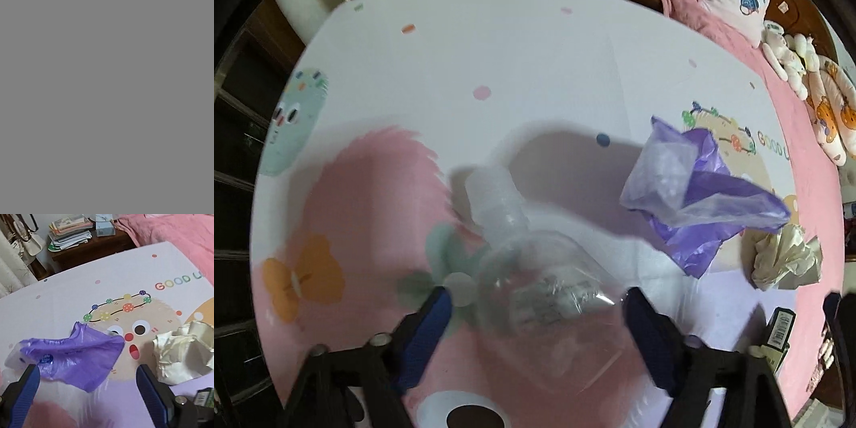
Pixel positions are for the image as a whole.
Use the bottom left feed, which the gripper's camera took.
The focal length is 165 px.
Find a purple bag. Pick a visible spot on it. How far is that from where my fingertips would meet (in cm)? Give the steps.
Where the fingertips would meet: pixel (89, 367), depth ≈ 12.9 cm
Purple bag: pixel (76, 355), depth ≈ 22.8 cm
Forward = object depth − fingertip depth = 22.8 − 12.9 = 9.9 cm
Right of the fingertips ≈ -1.7 cm
Down from the fingertips ≈ 1.0 cm
Total distance = √(forward² + right² + down²) = √(9.9² + (-1.7)² + 1.0²) = 10.1 cm
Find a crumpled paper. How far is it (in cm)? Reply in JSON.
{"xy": [187, 355], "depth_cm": 16.0}
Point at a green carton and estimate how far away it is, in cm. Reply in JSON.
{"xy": [208, 398], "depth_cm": 13.0}
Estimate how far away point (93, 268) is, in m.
0.381
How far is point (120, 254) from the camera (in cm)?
38.3
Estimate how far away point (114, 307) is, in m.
0.296
